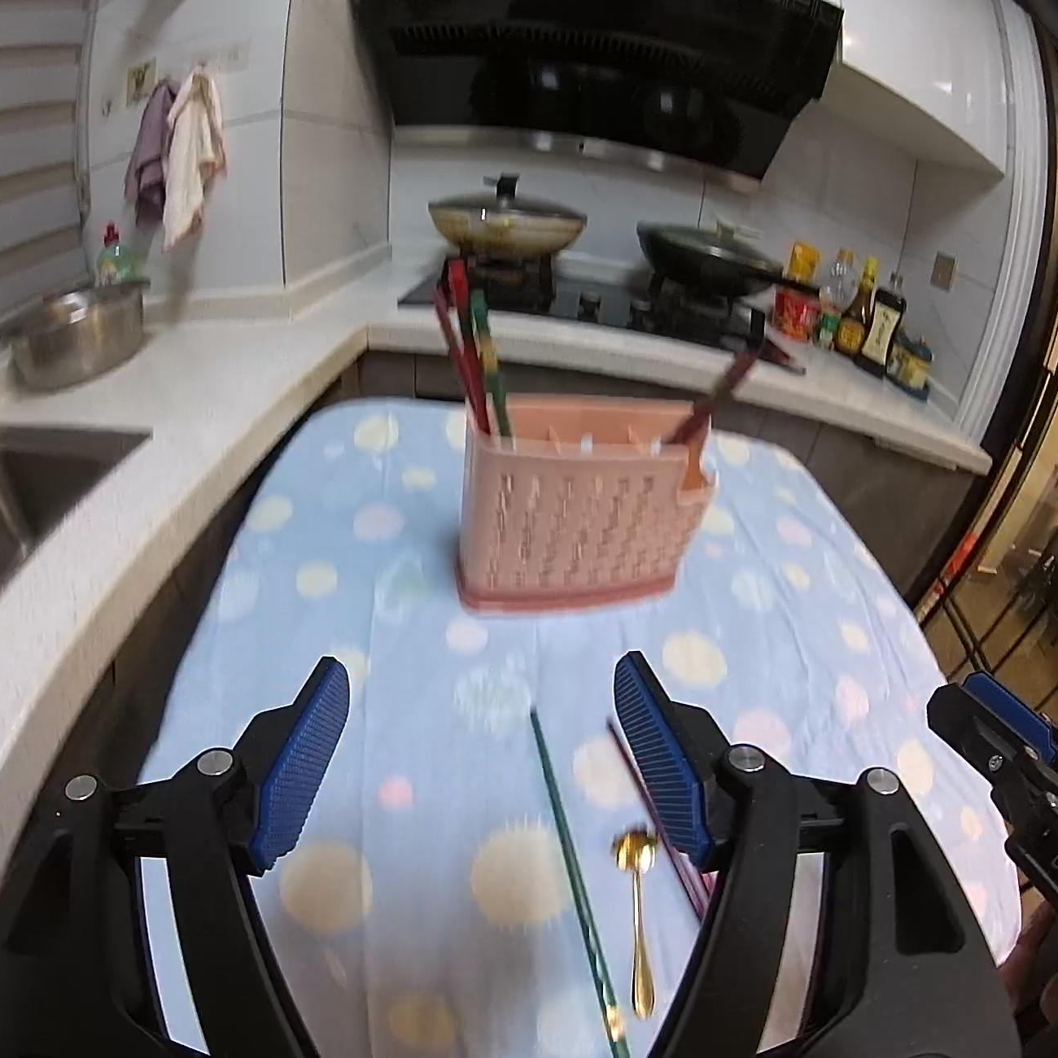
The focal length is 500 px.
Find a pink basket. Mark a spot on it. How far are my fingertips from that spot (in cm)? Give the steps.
Where the fingertips would meet: at (477, 658), depth ≈ 13.1 cm
Pink basket: at (579, 512), depth ≈ 31.9 cm
Forward = object depth - fingertip depth = 31.9 - 13.1 = 18.8 cm
Right of the fingertips ≈ 6.5 cm
Down from the fingertips ≈ -4.5 cm
Distance = √(forward² + right² + down²) = √(18.8² + 6.5² + (-4.5)²) = 20.4 cm
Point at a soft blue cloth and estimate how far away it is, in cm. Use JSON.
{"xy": [420, 920], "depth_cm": 20.1}
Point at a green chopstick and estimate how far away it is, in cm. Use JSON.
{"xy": [569, 861], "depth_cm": 23.2}
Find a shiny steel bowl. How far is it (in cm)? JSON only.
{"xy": [85, 332], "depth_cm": 50.5}
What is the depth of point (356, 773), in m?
0.265
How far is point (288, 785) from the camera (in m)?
0.075
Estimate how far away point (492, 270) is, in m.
0.915
